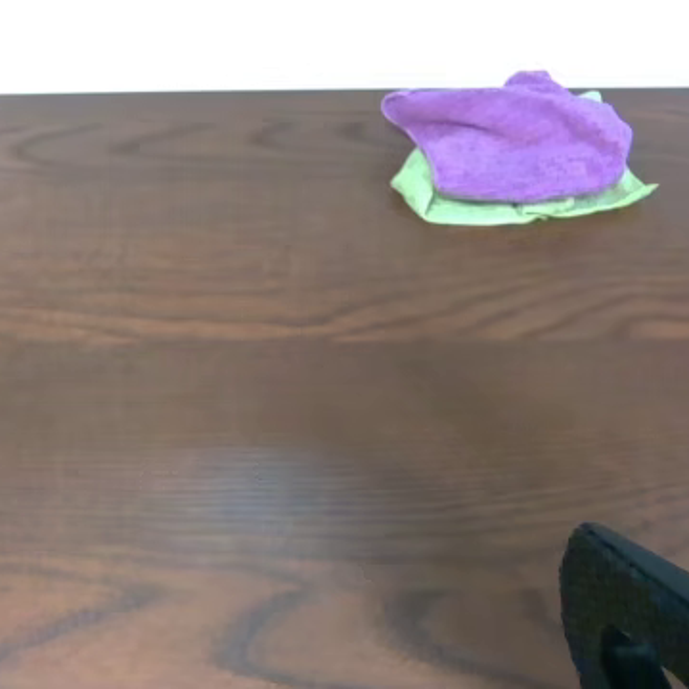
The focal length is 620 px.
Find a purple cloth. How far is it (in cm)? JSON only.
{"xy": [523, 144], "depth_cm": 54.2}
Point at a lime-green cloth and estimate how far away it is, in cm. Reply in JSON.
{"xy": [446, 211], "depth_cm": 54.1}
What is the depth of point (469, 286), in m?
0.494
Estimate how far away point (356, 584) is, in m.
0.355
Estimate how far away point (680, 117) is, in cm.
63.5
